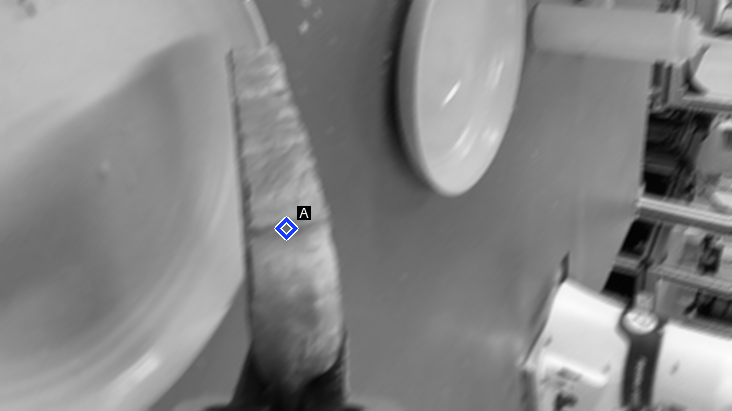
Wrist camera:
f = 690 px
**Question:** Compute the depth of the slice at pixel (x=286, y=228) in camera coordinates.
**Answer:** 14 cm

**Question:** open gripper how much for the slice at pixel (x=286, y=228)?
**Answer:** 2 cm

